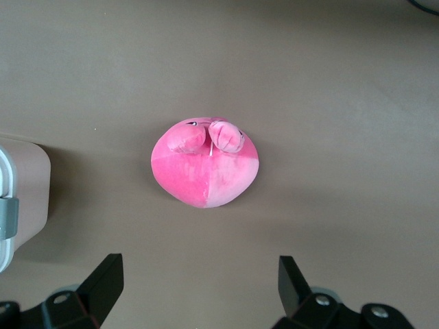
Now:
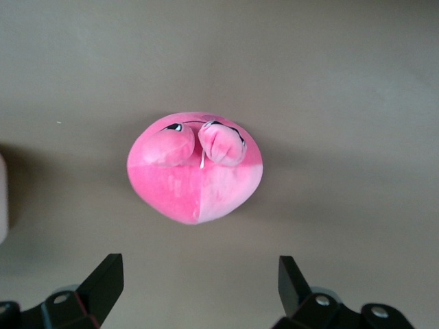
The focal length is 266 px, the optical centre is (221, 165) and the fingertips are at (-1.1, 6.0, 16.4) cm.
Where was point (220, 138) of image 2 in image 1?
[224, 130]
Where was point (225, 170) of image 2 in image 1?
[228, 158]
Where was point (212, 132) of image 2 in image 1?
[218, 126]
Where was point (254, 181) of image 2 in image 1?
[251, 171]
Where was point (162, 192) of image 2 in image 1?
[179, 177]
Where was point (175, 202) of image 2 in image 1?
[189, 185]
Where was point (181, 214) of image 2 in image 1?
[193, 195]
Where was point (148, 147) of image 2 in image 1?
[172, 136]
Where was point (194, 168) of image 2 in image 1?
[205, 156]
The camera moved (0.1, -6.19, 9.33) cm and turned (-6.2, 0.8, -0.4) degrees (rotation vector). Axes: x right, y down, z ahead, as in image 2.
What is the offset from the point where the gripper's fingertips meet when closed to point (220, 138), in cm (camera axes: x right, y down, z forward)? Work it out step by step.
Same point in image 1: (224, 130)
Lens distortion: small
Without the rotation = (224, 130) rotated by (6.2, -0.8, 0.4) degrees = (221, 100)
Shift in y = 100 − 138 = -38 px
Pixels from centre = 100 − 165 = -65 px
Depth = (focal length × move down − pixels from centre × move ahead) ÷ shift = (266 × (-6.19) − (-65) × 9.33) ÷ (-38) = (-1646.54 − (-606.45)) ÷ (-38) = -1040.09 ÷ (-38) = 27.4 cm
Right of the camera = (x − centre x) × depth ÷ focal length = (220 − 221) × 27.4 ÷ 266 = -0.1 cm
Down from the camera = (y − centre y) × depth ÷ focal length = (138 − 165) × 27.4 ÷ 266 = -2.8 cm
Offset = (right, down, depth) − fingertips = (-0.1, -2.8, 27.4) − (-1.1, 6.0, 16.4) = (1.0, -8.8, 11.0) cm
Would the fingertips close on that exact spot? no
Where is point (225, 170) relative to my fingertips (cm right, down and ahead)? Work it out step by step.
Same point in image 1: (228, 158)
Lens distortion: small
Without the rotation = (228, 158) rotated by (6.2, -0.8, 0.4) degrees = (224, 129)
Shift in y = 129 − 170 = -41 px
Pixels from centre = 129 − 165 = -36 px
Depth = (focal length × move down − pixels from centre × move ahead) ÷ shift = (266 × (-6.19) − (-36) × 9.33) ÷ (-41) = (-1646.54 − (-335.88)) ÷ (-41) = -1310.66 ÷ (-41) = 32.0 cm
Right of the camera = (x − centre x) × depth ÷ focal length = (225 − 221) × 32.0 ÷ 266 = 0.5 cm
Down from the camera = (y − centre y) × depth ÷ focal length = (170 − 165) × 32.0 ÷ 266 = 0.6 cm
Offset = (right, down, depth) − fingertips = (0.5, 0.6, 32.0) − (-1.1, 6.0, 16.4) = (1.6, -5.4, 15.6) cm
Would the fingertips close on that exact spot? no
